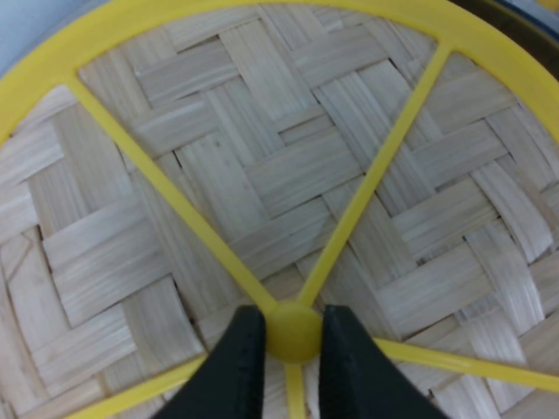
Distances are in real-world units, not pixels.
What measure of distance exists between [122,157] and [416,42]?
9.6 cm

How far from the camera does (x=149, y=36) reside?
0.17 m

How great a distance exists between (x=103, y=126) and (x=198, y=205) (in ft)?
0.12

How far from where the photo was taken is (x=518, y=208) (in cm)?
14.5

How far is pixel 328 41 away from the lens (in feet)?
0.54

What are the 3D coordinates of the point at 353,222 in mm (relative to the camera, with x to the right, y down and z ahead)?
(20, 4, 142)

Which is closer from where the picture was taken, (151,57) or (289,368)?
(289,368)

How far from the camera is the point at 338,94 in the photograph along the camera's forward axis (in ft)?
0.52

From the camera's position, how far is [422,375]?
0.13 metres

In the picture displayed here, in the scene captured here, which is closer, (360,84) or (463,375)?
(463,375)

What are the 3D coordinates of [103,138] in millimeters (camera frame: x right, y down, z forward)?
(-50, -20, 151)

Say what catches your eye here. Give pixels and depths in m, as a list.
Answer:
- round yellow knob (294, 331): 0.125 m

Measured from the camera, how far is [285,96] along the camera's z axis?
156mm

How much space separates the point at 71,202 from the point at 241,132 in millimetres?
51

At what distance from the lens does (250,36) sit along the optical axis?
164 mm

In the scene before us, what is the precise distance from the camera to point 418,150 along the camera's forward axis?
0.498 ft

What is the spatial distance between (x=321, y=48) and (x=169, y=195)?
0.217ft
